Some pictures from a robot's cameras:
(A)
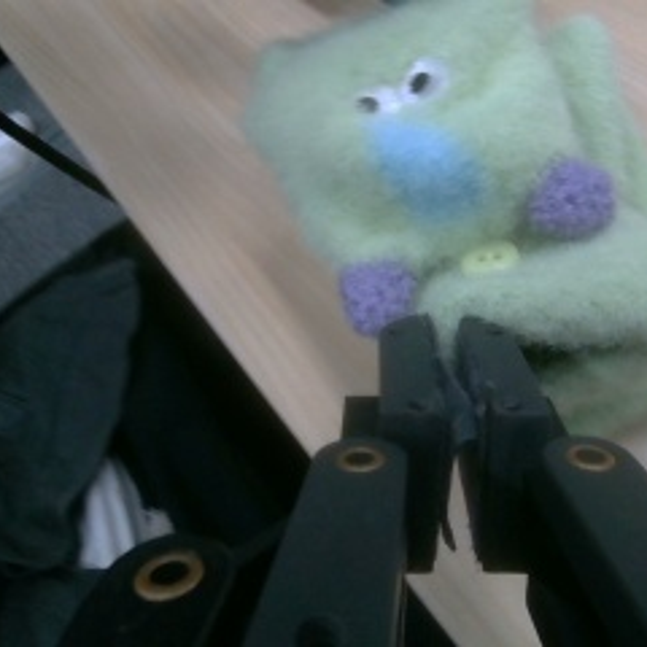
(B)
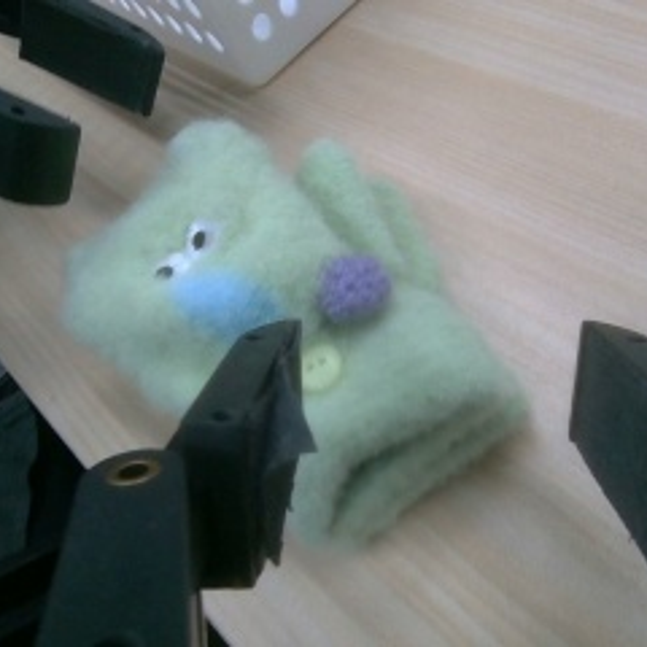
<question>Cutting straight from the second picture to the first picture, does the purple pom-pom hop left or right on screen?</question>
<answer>right</answer>
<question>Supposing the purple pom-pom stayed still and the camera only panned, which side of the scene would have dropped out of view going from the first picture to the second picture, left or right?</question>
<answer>left</answer>
